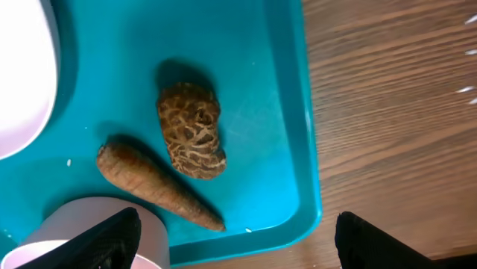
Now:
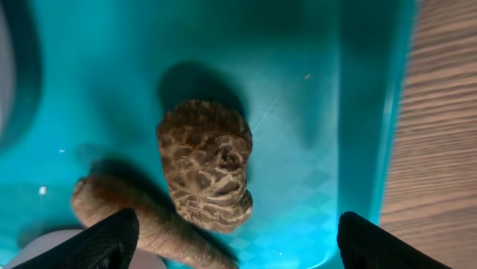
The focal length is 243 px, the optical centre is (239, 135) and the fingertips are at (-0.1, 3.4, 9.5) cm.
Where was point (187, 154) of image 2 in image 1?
[177, 114]
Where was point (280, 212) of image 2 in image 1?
[248, 169]
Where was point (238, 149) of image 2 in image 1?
[210, 111]
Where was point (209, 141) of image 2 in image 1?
[190, 105]
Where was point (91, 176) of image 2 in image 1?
[108, 143]
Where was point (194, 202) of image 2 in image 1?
[183, 151]
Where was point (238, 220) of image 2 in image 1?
[215, 168]
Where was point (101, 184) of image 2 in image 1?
[117, 147]
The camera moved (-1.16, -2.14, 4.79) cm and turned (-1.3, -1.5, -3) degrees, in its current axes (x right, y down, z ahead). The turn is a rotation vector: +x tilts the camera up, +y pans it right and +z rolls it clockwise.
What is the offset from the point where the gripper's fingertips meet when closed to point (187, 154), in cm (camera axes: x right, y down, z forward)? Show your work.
Match in image 1: (177, 114)
Lens distortion: small
With the camera's turn undone = (177, 114) rotated by (1.3, 1.5, 3) degrees = (185, 106)
Shift in y = 106 - 154 = -48 px
Pixels from centre = 106 - 135 = -29 px
Depth = (focal length · move down - pixels from centre · move ahead) / shift = (243 · (-2.14) - (-29) · 4.79) / (-48) = (-520.02 - (-138.91)) / (-48) = -381.11 / (-48) = 7.9 cm
Right of the camera = (x - centre x) · depth / focal length = (187 - 239) · 7.9 / 243 = -1.7 cm
Down from the camera = (y - centre y) · depth / focal length = (154 - 135) · 7.9 / 243 = 0.6 cm
From the fingertips = (right, down, depth) - fingertips = (-1.7, 0.6, 7.9) - (-0.1, 3.4, 9.5) = (-1.6, -2.8, -1.6) cm
Between the fingers? no
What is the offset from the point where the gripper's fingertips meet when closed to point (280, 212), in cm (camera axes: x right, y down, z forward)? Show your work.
Match in image 1: (248, 169)
Lens distortion: small
With the camera's turn undone = (248, 169) rotated by (1.3, 1.5, 3) degrees = (253, 164)
Shift in y = 164 - 212 = -48 px
Pixels from centre = 164 - 135 = 29 px
Depth = (focal length · move down - pixels from centre · move ahead) / shift = (243 · (-2.14) - 29 · 4.79) / (-48) = (-520.02 - 138.91) / (-48) = -658.93 / (-48) = 13.7 cm
Right of the camera = (x - centre x) · depth / focal length = (280 - 239) · 13.7 / 243 = 2.3 cm
Down from the camera = (y - centre y) · depth / focal length = (212 - 135) · 13.7 / 243 = 4.3 cm
From the fingertips = (right, down, depth) - fingertips = (2.3, 4.3, 13.7) - (-0.1, 3.4, 9.5) = (2.4, 0.9, 4.2) cm
Between the fingers? no
